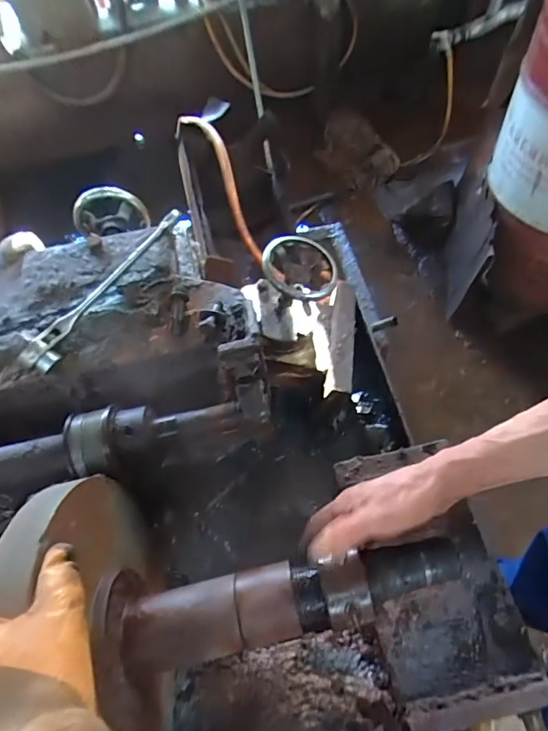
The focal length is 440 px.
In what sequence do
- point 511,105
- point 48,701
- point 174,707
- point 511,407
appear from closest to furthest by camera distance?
point 48,701, point 174,707, point 511,105, point 511,407

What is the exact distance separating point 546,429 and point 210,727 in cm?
47.4

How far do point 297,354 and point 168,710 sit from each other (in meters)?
0.530

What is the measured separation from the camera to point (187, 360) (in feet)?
1.817

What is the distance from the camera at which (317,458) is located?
32.59 inches

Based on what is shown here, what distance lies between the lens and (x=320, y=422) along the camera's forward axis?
2.815 feet

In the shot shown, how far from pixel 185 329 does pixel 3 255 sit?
0.902m

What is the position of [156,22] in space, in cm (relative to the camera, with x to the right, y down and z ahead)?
(-45.9, -135.1, 183.6)

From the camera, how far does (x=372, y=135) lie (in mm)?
2255

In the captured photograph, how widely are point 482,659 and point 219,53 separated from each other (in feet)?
8.380

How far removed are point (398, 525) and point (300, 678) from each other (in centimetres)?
28.6

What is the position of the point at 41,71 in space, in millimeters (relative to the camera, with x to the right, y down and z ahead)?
(-954, -1211, 1942)

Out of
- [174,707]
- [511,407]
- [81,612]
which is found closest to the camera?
[81,612]

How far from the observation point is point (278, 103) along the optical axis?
243.5 centimetres

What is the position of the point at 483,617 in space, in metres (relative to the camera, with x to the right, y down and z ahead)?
(0.246, 0.296, 0.493)

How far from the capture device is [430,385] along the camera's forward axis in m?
1.426

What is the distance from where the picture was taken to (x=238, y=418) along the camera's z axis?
48.8 centimetres

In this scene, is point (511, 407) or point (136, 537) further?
point (511, 407)

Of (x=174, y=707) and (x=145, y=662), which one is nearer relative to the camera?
(x=145, y=662)

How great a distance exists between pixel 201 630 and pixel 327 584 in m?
0.113

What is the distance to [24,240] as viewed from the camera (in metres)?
1.202

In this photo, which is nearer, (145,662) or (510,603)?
(145,662)

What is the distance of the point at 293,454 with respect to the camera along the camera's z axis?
0.837 meters
